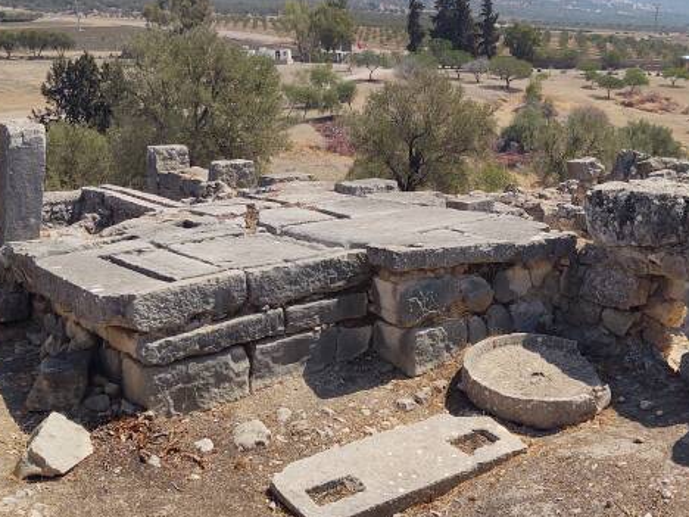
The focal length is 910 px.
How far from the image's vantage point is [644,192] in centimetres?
689

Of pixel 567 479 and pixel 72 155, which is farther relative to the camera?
pixel 72 155

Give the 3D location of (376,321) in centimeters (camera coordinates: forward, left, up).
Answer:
(735, -26, -51)

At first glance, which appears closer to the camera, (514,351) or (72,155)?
(514,351)

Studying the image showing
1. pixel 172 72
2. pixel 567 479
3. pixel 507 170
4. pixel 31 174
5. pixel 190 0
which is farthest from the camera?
pixel 190 0

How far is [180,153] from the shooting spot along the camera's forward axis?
16.2 meters

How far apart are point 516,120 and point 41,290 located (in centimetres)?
3115

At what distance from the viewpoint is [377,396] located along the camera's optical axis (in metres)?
6.80

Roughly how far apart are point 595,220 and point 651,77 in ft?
209

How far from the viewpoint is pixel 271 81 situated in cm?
2336

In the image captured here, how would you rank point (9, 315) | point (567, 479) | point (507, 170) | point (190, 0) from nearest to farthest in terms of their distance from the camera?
1. point (567, 479)
2. point (9, 315)
3. point (507, 170)
4. point (190, 0)

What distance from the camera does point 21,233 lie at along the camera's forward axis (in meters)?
10.2

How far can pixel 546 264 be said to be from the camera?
7.81 meters

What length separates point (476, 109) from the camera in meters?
22.0

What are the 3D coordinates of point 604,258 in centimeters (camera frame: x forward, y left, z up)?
(754, -219, 0)

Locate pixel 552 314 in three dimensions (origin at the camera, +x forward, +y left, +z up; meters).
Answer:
(7.91, -1.83, -0.49)

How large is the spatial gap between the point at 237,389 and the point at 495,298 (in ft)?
7.58

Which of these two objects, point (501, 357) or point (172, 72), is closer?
point (501, 357)

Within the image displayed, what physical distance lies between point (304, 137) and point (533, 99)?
1363cm

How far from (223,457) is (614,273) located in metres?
3.53

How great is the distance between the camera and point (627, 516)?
5065mm

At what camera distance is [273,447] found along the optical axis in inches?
240

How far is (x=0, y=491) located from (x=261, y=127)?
17789mm
